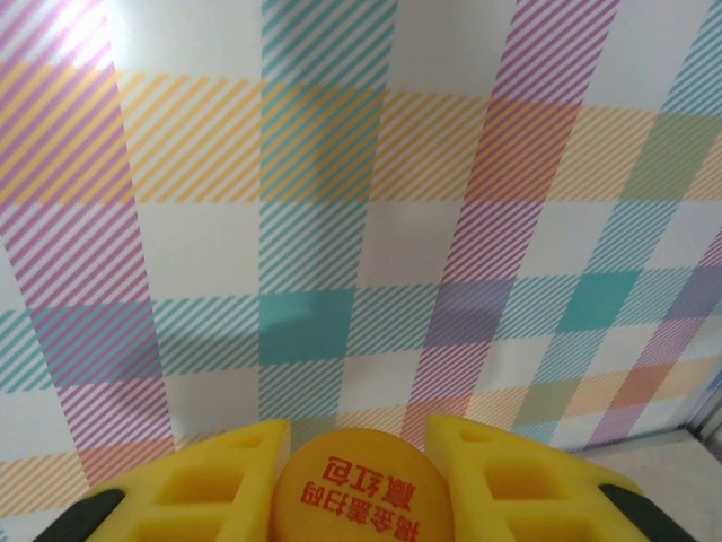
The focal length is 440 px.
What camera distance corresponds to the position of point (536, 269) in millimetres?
463

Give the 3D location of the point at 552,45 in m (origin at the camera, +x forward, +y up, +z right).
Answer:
(0.333, 0.172, 0.150)

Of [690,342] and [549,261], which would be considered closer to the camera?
[549,261]

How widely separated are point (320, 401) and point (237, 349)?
12.3 centimetres

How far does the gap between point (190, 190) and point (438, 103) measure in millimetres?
196

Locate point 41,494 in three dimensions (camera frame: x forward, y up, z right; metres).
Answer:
(0.447, -0.226, -0.320)

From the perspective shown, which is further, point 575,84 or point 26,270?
point 575,84

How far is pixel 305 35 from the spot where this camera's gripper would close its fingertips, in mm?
272

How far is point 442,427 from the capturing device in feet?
0.27

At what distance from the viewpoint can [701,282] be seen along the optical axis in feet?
1.84

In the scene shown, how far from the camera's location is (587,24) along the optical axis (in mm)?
331

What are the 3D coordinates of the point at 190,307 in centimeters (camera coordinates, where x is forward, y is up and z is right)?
(37.5, -3.0, -14.0)

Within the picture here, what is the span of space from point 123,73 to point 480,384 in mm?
484

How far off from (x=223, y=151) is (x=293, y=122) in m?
0.05

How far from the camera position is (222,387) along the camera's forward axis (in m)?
0.44

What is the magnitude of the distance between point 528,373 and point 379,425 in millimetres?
202

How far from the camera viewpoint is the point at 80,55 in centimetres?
26.0

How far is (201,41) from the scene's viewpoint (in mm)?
272

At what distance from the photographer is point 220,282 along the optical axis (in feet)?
1.21

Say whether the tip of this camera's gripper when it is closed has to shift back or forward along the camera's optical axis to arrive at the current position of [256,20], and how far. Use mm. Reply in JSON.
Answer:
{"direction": "forward", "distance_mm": 181}

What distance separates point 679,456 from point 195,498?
894 mm

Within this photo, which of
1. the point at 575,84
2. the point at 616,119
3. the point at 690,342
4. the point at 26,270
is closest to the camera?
the point at 26,270

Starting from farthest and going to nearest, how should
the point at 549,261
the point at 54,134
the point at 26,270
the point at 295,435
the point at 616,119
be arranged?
the point at 295,435 → the point at 549,261 → the point at 616,119 → the point at 26,270 → the point at 54,134

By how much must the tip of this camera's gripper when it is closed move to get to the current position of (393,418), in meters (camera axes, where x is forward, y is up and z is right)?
(0.446, -0.142, 0.046)

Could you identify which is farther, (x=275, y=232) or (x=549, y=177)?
(x=549, y=177)

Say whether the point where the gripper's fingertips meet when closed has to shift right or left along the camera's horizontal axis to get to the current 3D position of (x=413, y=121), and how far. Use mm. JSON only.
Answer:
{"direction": "right", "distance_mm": 44}

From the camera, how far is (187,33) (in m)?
0.27
